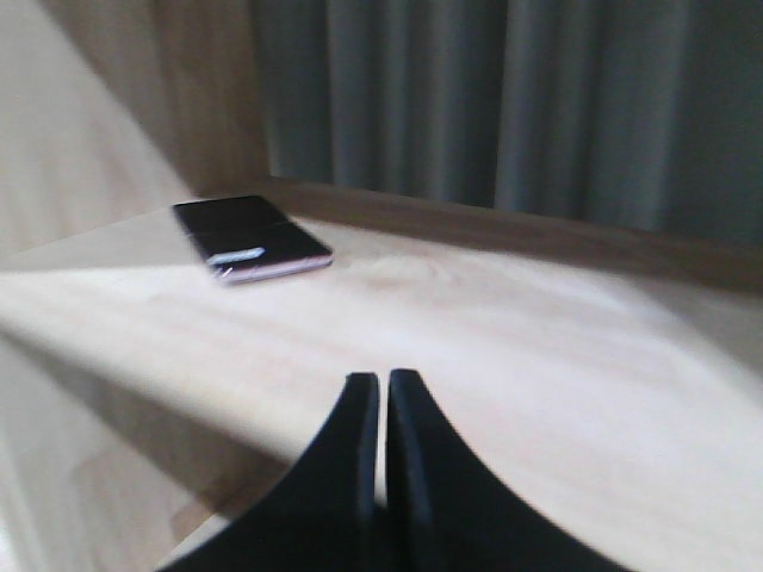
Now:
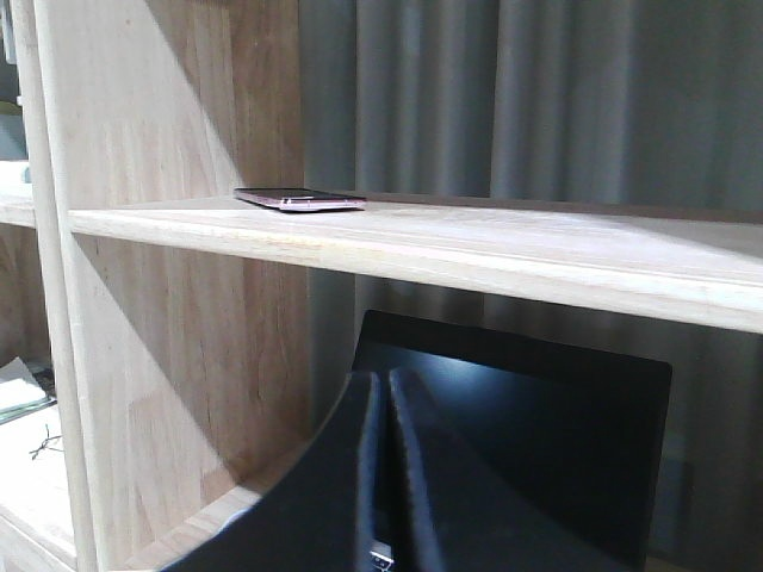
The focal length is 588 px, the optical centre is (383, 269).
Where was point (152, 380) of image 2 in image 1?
[95, 439]
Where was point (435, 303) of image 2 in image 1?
hidden
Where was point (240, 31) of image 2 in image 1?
out of view
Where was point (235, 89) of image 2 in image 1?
[164, 68]
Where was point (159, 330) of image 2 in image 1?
[96, 383]
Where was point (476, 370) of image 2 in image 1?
hidden
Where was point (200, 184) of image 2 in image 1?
[128, 199]
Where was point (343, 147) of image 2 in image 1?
[315, 113]
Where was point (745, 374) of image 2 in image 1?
out of view
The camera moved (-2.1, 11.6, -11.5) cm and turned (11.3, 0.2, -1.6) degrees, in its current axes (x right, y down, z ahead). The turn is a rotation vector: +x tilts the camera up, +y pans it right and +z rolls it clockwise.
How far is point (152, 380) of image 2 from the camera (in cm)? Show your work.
In image 1: (95, 439)
Lens distortion: small
Without the rotation = (95, 439) rotated by (-11.3, -0.2, 1.6) degrees = (62, 565)
Shift in y = 565 − 380 = 185 px
Pixels from centre = 565 − 269 = 296 px
Depth = (focal length × move down − pixels from centre × move ahead) ÷ shift = (588 × 11.6 − 296 × (-11.5)) ÷ 185 = (6820.8 − (-3404)) ÷ 185 = 10224.8 ÷ 185 = 55.3 cm
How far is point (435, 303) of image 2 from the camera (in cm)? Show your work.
In image 1: hidden, so can't triangulate
Estimated depth ≈ 71.0 cm
